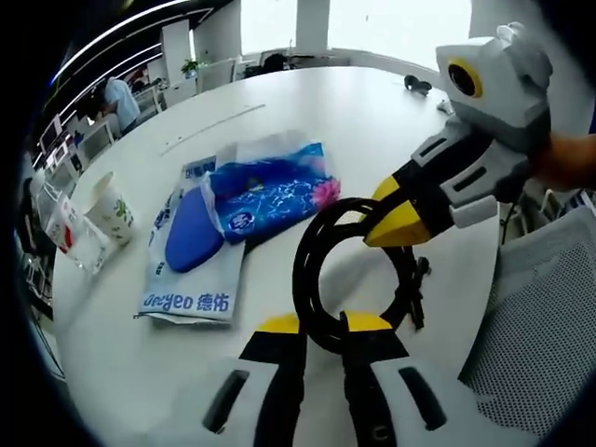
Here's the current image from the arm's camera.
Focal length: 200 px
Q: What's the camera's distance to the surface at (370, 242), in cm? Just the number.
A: 14
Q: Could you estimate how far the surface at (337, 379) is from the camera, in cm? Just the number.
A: 11
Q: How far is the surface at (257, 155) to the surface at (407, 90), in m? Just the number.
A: 0.91
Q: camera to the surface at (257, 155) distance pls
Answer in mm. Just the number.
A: 186
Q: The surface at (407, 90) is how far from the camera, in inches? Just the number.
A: 27
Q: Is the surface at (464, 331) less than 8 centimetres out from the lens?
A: no
